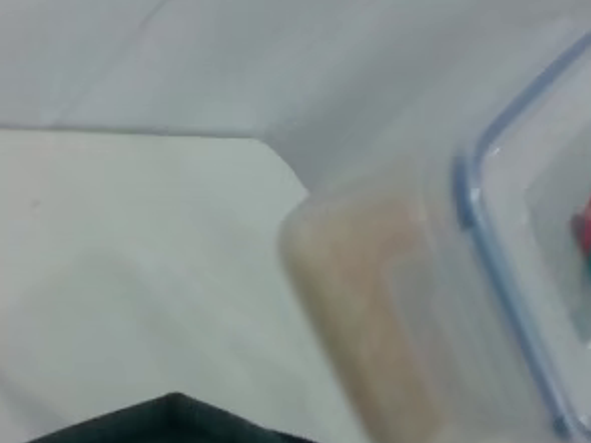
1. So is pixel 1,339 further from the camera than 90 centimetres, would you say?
No
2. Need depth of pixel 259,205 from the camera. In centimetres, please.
79.8 centimetres
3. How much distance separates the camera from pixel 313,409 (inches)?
26.7 inches
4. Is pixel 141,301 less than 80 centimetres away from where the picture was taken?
Yes
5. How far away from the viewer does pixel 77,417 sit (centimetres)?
51.2 centimetres
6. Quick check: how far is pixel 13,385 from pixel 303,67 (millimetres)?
385 millimetres
